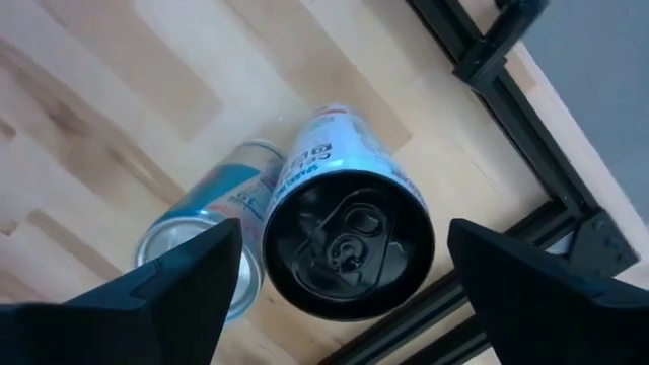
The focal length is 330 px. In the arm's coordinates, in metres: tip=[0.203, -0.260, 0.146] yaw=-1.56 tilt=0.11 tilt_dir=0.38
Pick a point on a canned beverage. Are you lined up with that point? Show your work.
Canned beverage: pixel (350, 239)
Spot straight below the gripper: (355, 237)
Gap right in the image: about -0.002 m
Gap up in the image: about 0.000 m
Image right, in the arm's axes = (cos(yaw), sin(yaw)) = (cos(-1.56), sin(-1.56)) = (0.011, -1.000)
Image up, in the arm's axes = (-sin(yaw), cos(yaw)) = (1.000, 0.011)
Move = gap right * image right + gap up * image up = -0.002 * (0.011, -1.000) + 0.000 * (1.000, 0.011) = (0.000, 0.002) m
Target = tip + move = (0.203, -0.260) + (0.000, 0.002) = (0.203, -0.258) m
Length of the move = sqrt(0.000^2 + 0.002^2) = 0.002 m
Lined up (within 0.02 m)? 0.002 < 0.02, so yes
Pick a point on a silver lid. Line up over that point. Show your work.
Silver lid: pixel (174, 231)
Spot straight below the gripper: (355, 237)
Gap right in the image: about -0.071 m
Gap up in the image: about -0.007 m
Image right, in the arm's axes = (cos(yaw), sin(yaw)) = (cos(-1.56), sin(-1.56)) = (0.011, -1.000)
Image up, in the arm's axes = (-sin(yaw), cos(yaw)) = (1.000, 0.011)
Move = gap right * image right + gap up * image up = -0.071 * (0.011, -1.000) + (-0.007) * (1.000, 0.011) = (-0.008, 0.071) m
Target = tip + move = (0.203, -0.260) + (-0.008, 0.071) = (0.195, -0.189) m
Length of the move = sqrt((-0.008)^2 + 0.071^2) = 0.071 m
Lined up before the move (within 0.02 m)? 0.071 >= 0.02, so no
